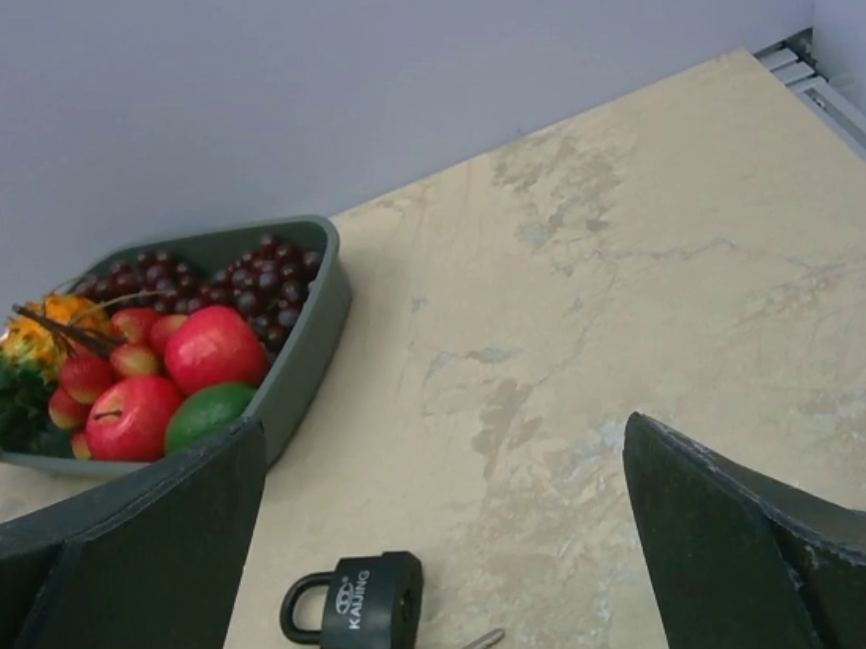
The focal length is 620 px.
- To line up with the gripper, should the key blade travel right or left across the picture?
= left
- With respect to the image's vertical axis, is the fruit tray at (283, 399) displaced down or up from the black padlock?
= up
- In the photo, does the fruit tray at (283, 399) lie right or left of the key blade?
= left
